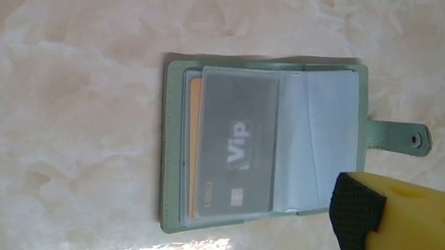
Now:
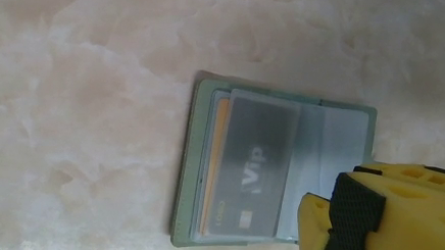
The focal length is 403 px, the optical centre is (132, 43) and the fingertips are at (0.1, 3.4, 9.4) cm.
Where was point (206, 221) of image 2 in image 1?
[195, 204]
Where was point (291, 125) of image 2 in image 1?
[272, 95]
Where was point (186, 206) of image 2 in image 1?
[171, 191]
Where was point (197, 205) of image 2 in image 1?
[183, 189]
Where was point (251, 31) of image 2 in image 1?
[218, 5]
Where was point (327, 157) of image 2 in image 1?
[318, 123]
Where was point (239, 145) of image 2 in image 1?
[218, 123]
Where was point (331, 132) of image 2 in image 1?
[318, 97]
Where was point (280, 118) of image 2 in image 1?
[259, 90]
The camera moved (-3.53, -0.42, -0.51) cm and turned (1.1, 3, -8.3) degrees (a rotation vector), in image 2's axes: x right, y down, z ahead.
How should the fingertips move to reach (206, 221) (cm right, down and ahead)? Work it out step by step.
Match in image 1: (195, 204)
Lens distortion: small
With the camera's turn undone = (195, 204) rotated by (-1.1, -3, 8.3) degrees = (150, 218)
Disparity in x = 150 - 206 = -56 px
Pixels from centre = 150 - 132 = 18 px
Depth = (focal length * move right - pixels from centre * move ahead) / disparity = (403 * (-3.53) - 18 * (-0.51)) / (-56) = (-1422.59 - (-9.18)) / (-56) = -1413.41 / (-56) = 25.2 cm
Right of the camera ≈ 4.7 cm
Down from the camera ≈ 11.3 cm
Offset = (right, down, depth) - fingertips = (4.7, 11.3, 25.2) - (0.1, 3.4, 9.4) = (4.6, 7.9, 15.8) cm
Is that point where the fingertips would close? no
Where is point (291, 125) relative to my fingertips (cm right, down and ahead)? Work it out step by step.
Match in image 1: (272, 95)
Lens distortion: small
With the camera's turn undone = (272, 95) rotated by (-1.1, -3, 8.3) degrees = (240, 120)
Disparity in x = 240 - 291 = -51 px
Pixels from centre = 240 - 132 = 108 px
Depth = (focal length * move right - pixels from centre * move ahead) / disparity = (403 * (-3.53) - 108 * (-0.51)) / (-51) = (-1422.59 - (-55.08)) / (-51) = -1367.51 / (-51) = 26.8 cm
Right of the camera = (x - centre x) * depth / focal length = (291 - 132) * 26.8 / 403 = 10.6 cm
Down from the camera = (y - centre y) * depth / focal length = (125 - 43) * 26.8 / 403 = 5.5 cm
Offset = (right, down, depth) - fingertips = (10.6, 5.5, 26.8) - (0.1, 3.4, 9.4) = (10.5, 2.1, 17.4) cm
Is that point where the fingertips would close? no
